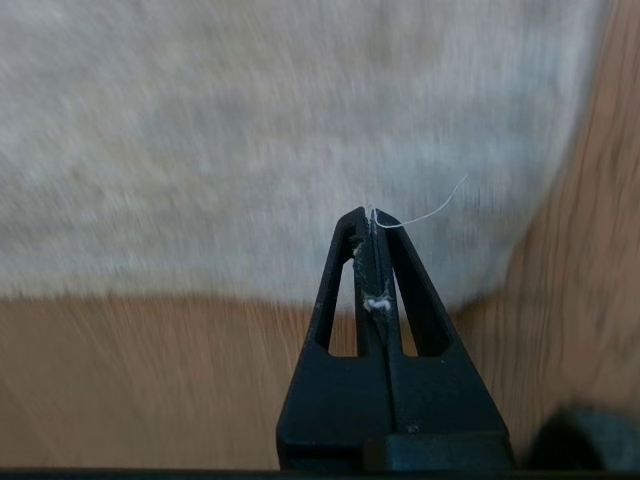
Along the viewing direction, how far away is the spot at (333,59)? About 27.4 cm.
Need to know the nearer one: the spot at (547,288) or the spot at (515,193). The spot at (515,193).
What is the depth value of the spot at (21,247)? About 34.8 cm.
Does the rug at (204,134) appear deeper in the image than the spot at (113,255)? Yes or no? No.
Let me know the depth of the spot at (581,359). About 41.7 cm.
